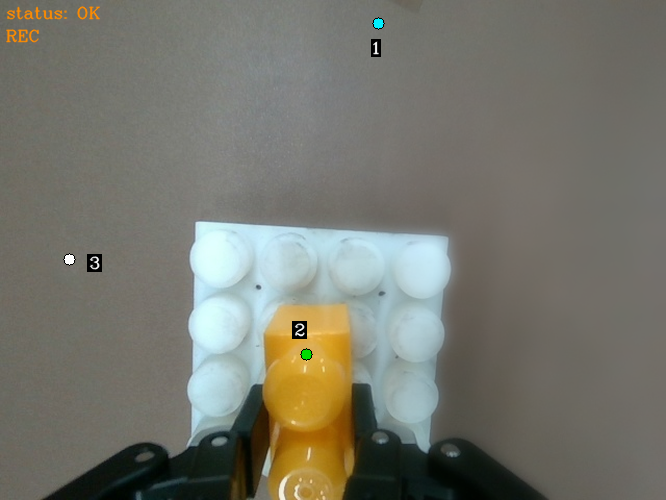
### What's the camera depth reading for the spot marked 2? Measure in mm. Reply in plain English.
Approximately 131 mm.

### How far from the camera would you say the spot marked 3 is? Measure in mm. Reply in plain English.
Close to 206 mm.

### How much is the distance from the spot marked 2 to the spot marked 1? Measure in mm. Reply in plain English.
About 167 mm, straight-line.

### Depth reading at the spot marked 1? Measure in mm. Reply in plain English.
201 mm, roughly.

